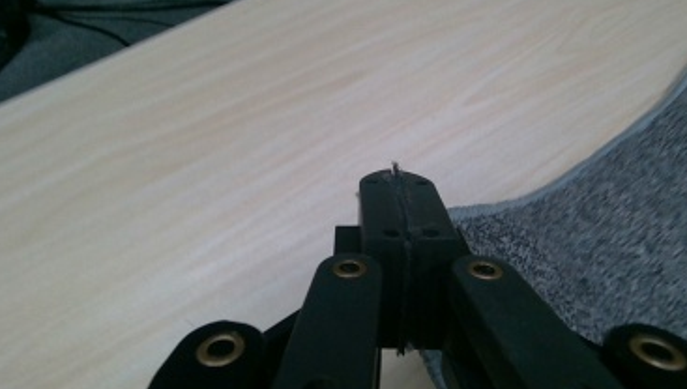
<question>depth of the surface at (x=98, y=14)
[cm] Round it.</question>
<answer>approx. 135 cm</answer>
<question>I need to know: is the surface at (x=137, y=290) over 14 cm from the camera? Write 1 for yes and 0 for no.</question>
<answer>1</answer>
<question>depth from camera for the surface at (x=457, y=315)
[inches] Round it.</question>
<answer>approx. 3 in</answer>
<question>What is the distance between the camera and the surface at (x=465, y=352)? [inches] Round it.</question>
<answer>approx. 3 in</answer>
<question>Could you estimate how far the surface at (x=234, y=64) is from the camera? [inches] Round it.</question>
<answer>approx. 11 in</answer>
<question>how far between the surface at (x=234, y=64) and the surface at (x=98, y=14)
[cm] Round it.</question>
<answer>approx. 140 cm</answer>
